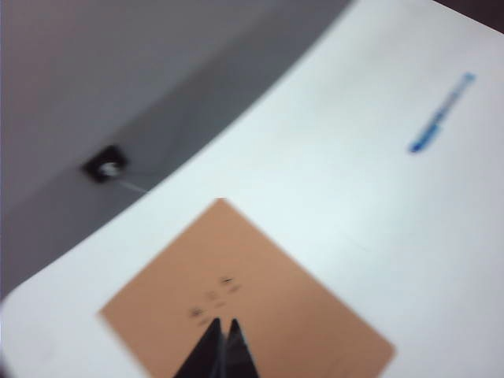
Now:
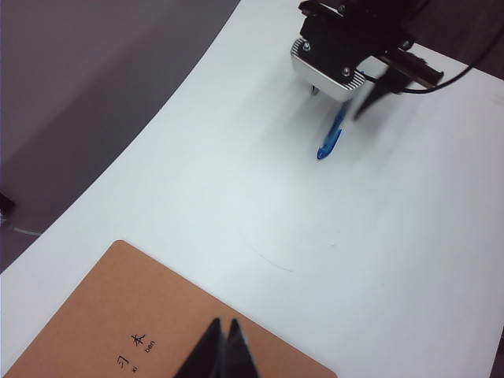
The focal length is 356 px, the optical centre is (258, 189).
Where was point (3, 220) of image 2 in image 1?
[118, 173]
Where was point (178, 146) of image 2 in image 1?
[279, 125]
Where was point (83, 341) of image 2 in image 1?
[183, 273]
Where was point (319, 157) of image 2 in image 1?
[412, 151]
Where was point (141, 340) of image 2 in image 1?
[227, 282]
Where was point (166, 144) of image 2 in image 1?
[269, 122]
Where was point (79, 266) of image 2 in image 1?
[186, 213]
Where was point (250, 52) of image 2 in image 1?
[358, 45]
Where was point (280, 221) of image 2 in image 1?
[364, 206]
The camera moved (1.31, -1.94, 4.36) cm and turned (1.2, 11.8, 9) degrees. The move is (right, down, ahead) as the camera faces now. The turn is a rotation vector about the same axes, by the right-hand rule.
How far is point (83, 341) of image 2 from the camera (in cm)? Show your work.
Match in image 1: (183, 273)
Lens distortion: small
Corrected for the turn = (183, 273) rotated by (-1.2, -11.8, -9) degrees = (118, 304)
Shift in y = 304 - 341 = -37 px
Pixels from centre = 304 - 189 = 115 px
Depth = (focal length * move down - pixels from centre * move ahead) / shift = (356 * (-1.94) - 115 * 4.36) / (-37) = (-690.64 - 501.4) / (-37) = -1192.04 / (-37) = 32.2 cm
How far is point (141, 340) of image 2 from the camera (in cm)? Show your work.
Match in image 1: (227, 282)
Lens distortion: small
Corrected for the turn = (227, 282) rotated by (-1.2, -11.8, -9) degrees = (167, 303)
Shift in y = 303 - 340 = -37 px
Pixels from centre = 303 - 189 = 114 px
Depth = (focal length * move down - pixels from centre * move ahead) / shift = (356 * (-1.94) - 114 * 4.36) / (-37) = (-690.64 - 497.04) / (-37) = -1187.68 / (-37) = 32.1 cm
